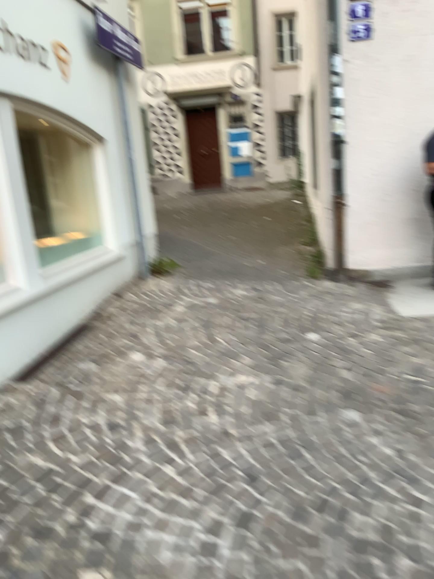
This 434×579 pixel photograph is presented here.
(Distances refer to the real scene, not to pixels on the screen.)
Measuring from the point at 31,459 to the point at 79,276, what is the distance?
2.08m

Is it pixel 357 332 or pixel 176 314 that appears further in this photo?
pixel 176 314

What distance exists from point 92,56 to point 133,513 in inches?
168

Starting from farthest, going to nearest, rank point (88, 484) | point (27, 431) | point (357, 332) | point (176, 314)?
point (176, 314) → point (357, 332) → point (27, 431) → point (88, 484)

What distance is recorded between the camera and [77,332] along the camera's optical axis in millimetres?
3996

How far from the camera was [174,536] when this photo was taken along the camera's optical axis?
1.88 meters

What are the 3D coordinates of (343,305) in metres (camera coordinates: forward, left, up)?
(4.36, -1.15, -0.16)

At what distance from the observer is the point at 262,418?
2.67m

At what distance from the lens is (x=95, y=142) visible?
4754 millimetres

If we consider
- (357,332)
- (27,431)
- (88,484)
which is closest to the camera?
(88,484)

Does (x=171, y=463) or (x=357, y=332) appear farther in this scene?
(x=357, y=332)

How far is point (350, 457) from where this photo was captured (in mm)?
2328

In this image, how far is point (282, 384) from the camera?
3.03 m

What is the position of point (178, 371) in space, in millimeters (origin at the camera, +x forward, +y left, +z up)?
(3244, 267, -565)

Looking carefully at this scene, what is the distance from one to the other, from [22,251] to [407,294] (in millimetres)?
3456

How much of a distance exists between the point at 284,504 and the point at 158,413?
0.96 m

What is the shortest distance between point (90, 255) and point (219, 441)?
2.74 m

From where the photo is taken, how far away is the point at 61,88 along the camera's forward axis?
395cm

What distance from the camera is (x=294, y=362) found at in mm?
3314

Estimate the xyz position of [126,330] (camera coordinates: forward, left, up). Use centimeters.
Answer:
(399, 76, -35)

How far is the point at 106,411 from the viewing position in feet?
9.09

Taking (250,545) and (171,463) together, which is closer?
(250,545)

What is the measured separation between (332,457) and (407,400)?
731 mm
